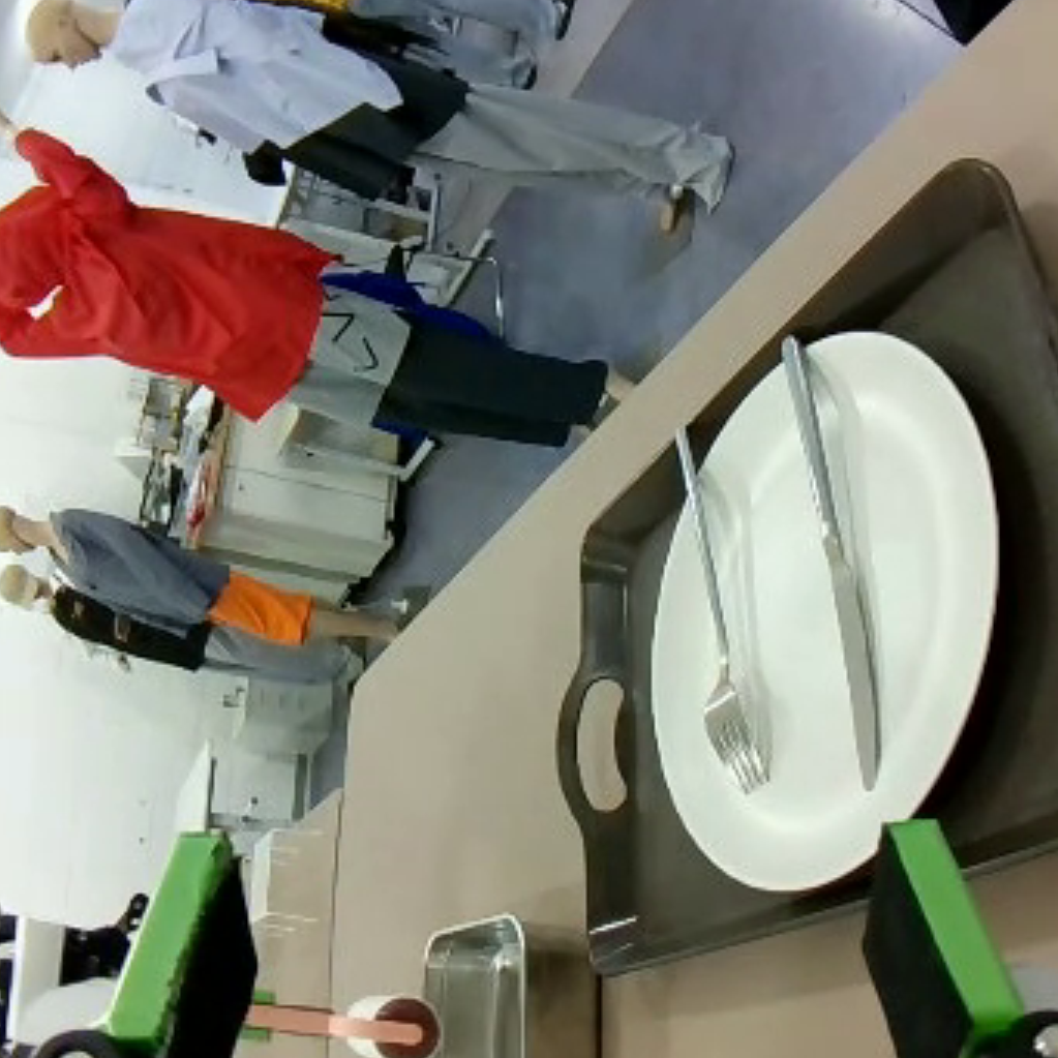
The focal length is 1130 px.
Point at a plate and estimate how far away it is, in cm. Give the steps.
Pixel: (904, 448)
Edges: (769, 890), (880, 333)
Size in the image = √((880 - 769)² + (890 - 333)²) = 568 px
True size ≈ 25.5 cm
Distance = focal length · true size / size in the image = 1130 · 25.5 / 568 = 50.7 cm
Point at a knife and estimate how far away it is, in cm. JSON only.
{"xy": [857, 640], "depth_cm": 47.3}
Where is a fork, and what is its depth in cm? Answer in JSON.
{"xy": [724, 718], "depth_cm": 54.4}
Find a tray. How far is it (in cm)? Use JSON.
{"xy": [1044, 774], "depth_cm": 38.0}
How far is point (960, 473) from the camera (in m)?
0.428
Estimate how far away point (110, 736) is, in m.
5.050
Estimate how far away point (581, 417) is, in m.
2.853
